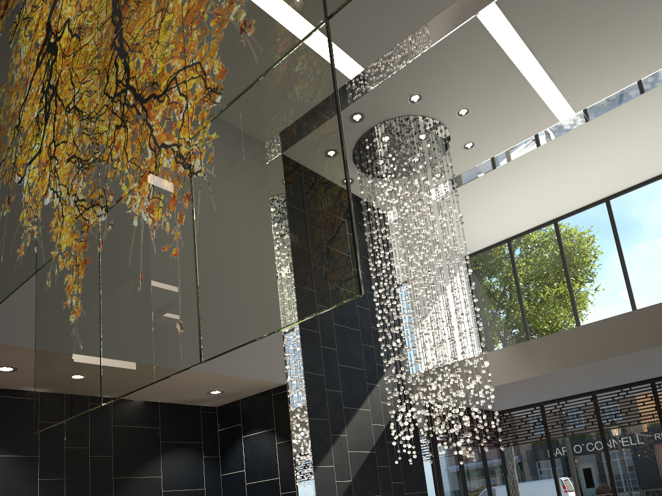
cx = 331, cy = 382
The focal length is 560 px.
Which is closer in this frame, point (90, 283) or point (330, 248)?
point (330, 248)

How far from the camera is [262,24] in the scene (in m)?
1.20

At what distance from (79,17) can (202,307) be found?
1386 millimetres

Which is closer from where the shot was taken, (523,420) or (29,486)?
(29,486)

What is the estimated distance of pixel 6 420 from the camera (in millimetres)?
5238

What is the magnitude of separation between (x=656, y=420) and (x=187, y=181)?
29.4ft

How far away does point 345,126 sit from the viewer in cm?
690

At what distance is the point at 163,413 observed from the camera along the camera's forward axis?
257 inches

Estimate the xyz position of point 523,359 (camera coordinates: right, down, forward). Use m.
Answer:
(2.60, -0.30, 7.55)

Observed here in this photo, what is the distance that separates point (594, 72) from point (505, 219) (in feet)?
10.8

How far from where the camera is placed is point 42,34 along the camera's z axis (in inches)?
83.7

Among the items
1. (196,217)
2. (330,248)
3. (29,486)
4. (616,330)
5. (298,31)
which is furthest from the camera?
(616,330)

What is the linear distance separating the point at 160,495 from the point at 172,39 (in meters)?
5.48

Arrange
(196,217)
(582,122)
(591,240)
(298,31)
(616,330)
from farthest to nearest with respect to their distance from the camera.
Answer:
(591,240)
(582,122)
(616,330)
(196,217)
(298,31)

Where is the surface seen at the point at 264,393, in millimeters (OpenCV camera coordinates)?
(-787, 140, 6560)

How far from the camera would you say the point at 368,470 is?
7.07 meters

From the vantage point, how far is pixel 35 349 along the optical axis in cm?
184

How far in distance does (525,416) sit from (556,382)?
1.97m

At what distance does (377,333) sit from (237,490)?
2.97m

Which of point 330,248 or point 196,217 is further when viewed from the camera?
point 196,217

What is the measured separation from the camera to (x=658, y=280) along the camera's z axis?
341 inches

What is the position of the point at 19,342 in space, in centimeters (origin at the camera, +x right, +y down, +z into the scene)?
(-237, -30, 424)

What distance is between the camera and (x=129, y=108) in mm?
1575
